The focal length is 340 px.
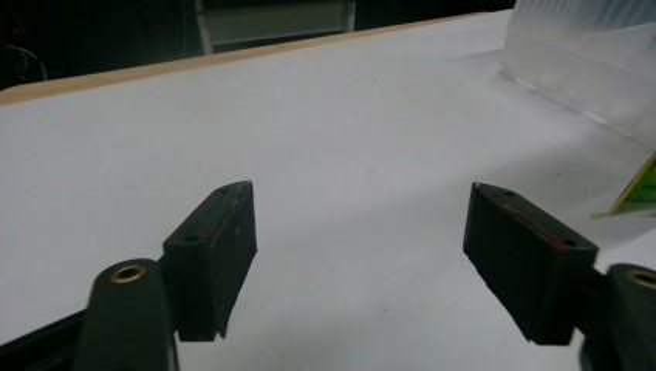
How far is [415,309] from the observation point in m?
0.176

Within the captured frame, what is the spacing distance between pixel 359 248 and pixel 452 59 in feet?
1.075

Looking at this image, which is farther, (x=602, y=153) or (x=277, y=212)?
(x=602, y=153)

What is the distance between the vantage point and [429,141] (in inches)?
11.36

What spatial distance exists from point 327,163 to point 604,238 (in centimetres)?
19.3

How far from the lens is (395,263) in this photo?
0.196 meters

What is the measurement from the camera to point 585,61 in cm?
30.9

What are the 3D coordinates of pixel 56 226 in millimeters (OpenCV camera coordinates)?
(-170, 25, 208)

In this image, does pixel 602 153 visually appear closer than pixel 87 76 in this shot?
Yes

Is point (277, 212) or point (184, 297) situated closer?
point (184, 297)

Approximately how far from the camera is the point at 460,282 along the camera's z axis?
0.188 metres

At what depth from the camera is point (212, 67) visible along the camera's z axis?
1.265ft

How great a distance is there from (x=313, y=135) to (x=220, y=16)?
58.61 inches

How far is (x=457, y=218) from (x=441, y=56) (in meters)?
0.288

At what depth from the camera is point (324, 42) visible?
18.46 inches

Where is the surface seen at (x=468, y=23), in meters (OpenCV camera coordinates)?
(0.228, -0.265, 0.545)

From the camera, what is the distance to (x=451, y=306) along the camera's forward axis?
0.582 ft
